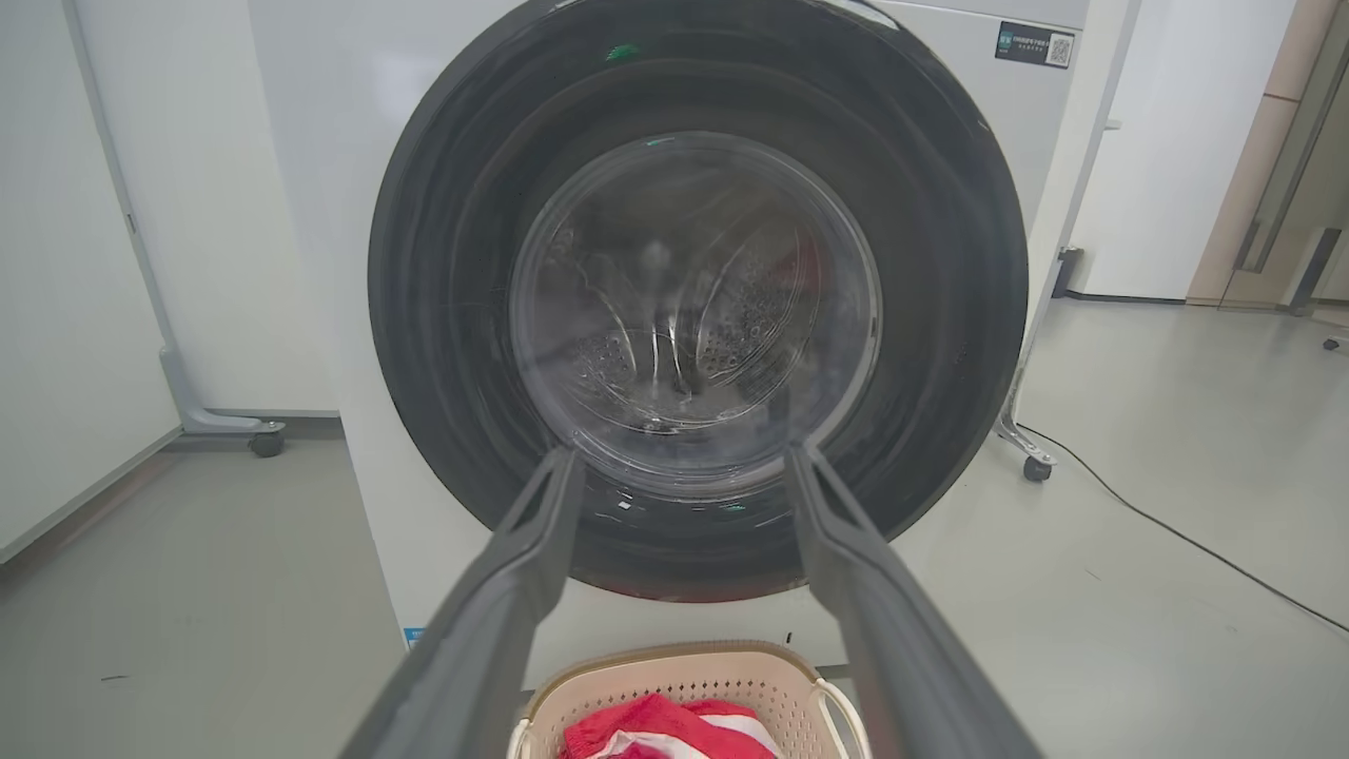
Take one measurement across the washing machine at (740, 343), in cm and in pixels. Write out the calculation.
Real size ≈ 50.8 cm
Edges: (326, 343), (1019, 343)
Size in the image = 1019 − 326 = 693 px
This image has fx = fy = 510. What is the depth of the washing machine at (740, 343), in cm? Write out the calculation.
Distance = focal length × real size ÷ size in the image = 510 × 50.8 ÷ 693 = 37.4 cm
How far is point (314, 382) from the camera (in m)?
1.025
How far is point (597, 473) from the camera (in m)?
0.439
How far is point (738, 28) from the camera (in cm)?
27.8
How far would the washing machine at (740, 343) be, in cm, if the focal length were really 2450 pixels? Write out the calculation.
Distance = focal length × real size ÷ size in the image = 2450 × 50.8 ÷ 693 = 179.6 cm
